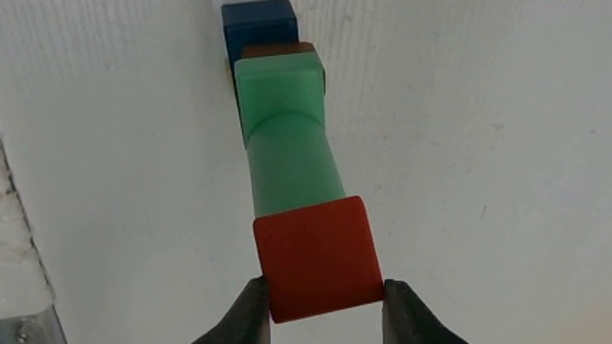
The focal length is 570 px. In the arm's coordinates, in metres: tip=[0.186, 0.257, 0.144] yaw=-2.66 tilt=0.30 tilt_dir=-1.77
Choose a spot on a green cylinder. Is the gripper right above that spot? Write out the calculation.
Green cylinder: at (291, 159)
Spot straight below the gripper: (333, 277)
Gap right in the image ~ -0.005 m
Gap up in the image ~ 0.009 m
Image right, in the arm's axes = (cos(yaw), sin(yaw)) = (cos(-2.66), sin(-2.66)) = (-0.886, -0.463)
Image up, in the arm's axes = (-sin(yaw), cos(yaw)) = (0.463, -0.886)
Move = gap right * image right + gap up * image up = -0.005 * (-0.886, -0.463) + 0.009 * (0.463, -0.886) = (0.009, -0.006) m
New position = tip + move = (0.186, 0.257) + (0.009, -0.006) = (0.195, 0.251) m
Distance to move = sqrt(0.009**2 + (-0.006)**2) = 0.011 m
Lined up (within 0.02 m)? 0.011 < 0.02, so yes
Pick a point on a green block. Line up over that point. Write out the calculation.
Green block: at (280, 82)
Spot straight below the gripper: (333, 277)
Gap right in the image ~ -0.005 m
Gap up in the image ~ 0.023 m
Image right, in the arm's axes = (cos(yaw), sin(yaw)) = (cos(-2.66), sin(-2.66)) = (-0.886, -0.463)
Image up, in the arm's axes = (-sin(yaw), cos(yaw)) = (0.463, -0.886)
Move = gap right * image right + gap up * image up = -0.005 * (-0.886, -0.463) + 0.023 * (0.463, -0.886) = (0.015, -0.018) m
New position = tip + move = (0.186, 0.257) + (0.015, -0.018) = (0.201, 0.239) m
Distance to move = sqrt(0.015**2 + (-0.018)**2) = 0.023 m
Lined up before moving (within 0.02 m)? 0.023 >= 0.02, so no
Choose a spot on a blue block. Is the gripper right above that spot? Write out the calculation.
Blue block: at (258, 20)
Spot straight below the gripper: (333, 277)
Gap right in the image ~ -0.008 m
Gap up in the image ~ 0.029 m
Image right, in the arm's axes = (cos(yaw), sin(yaw)) = (cos(-2.66), sin(-2.66)) = (-0.886, -0.463)
Image up, in the arm's axes = (-sin(yaw), cos(yaw)) = (0.463, -0.886)
Move = gap right * image right + gap up * image up = -0.008 * (-0.886, -0.463) + 0.029 * (0.463, -0.886) = (0.021, -0.022) m
New position = tip + move = (0.186, 0.257) + (0.021, -0.022) = (0.207, 0.235) m
Distance to move = sqrt(0.021**2 + (-0.022)**2) = 0.030 m
Lined up (within 0.02 m)? 0.030 >= 0.02, so no
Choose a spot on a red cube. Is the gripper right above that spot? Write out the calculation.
Red cube: at (317, 258)
Spot straight below the gripper: (333, 277)
Gap right in the image ~ -0.005 m
Gap up in the image ~ 0.010 m
Image right, in the arm's axes = (cos(yaw), sin(yaw)) = (cos(-2.66), sin(-2.66)) = (-0.886, -0.463)
Image up, in the arm's axes = (-sin(yaw), cos(yaw)) = (0.463, -0.886)
Move = gap right * image right + gap up * image up = -0.005 * (-0.886, -0.463) + 0.010 * (0.463, -0.886) = (0.009, -0.007) m
New position = tip + move = (0.186, 0.257) + (0.009, -0.007) = (0.195, 0.250) m
Distance to move = sqrt(0.009**2 + (-0.007)**2) = 0.011 m
Lined up (within 0.02 m)? 0.011 < 0.02, so yes
